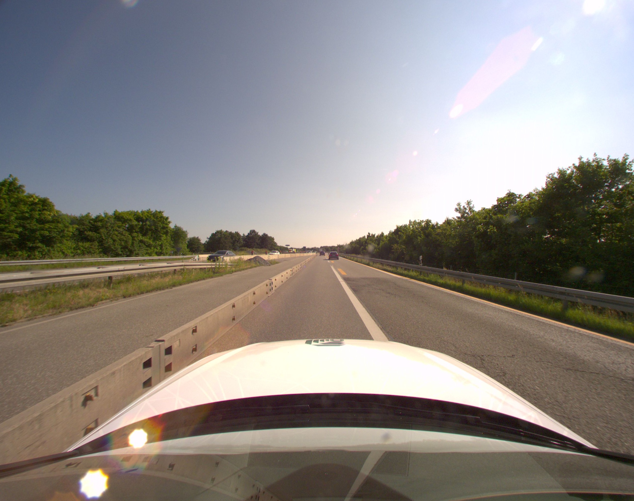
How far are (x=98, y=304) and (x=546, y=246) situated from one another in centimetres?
1851

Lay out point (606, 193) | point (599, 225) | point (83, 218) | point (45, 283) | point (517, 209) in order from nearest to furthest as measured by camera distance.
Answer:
point (45, 283) < point (606, 193) < point (599, 225) < point (517, 209) < point (83, 218)

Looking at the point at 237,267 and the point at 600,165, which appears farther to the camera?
the point at 237,267

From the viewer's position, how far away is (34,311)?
18.6 feet

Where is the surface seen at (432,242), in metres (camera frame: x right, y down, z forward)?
(10.13, -0.57, 21.72)

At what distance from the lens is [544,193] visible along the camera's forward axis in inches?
446

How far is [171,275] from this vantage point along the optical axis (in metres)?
12.4

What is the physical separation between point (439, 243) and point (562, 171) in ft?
32.2

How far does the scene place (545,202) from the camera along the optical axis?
11848 millimetres

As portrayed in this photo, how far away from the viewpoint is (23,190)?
2227cm

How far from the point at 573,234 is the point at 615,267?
321cm

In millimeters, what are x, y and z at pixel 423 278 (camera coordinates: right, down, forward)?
(5373, 1531, 12549)

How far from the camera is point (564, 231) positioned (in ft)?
35.0

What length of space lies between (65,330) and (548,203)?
18.1 metres

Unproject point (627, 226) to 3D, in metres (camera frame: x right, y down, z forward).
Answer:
(10.25, -0.74, 7.94)

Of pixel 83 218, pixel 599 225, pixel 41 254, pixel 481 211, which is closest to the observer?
pixel 599 225

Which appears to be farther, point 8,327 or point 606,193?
point 606,193

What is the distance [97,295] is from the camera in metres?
7.29

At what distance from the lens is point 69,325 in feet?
16.0

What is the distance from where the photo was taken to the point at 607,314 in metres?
5.80

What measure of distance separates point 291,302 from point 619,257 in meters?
10.8

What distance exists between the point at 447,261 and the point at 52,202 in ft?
126

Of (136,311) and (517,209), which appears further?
(517,209)
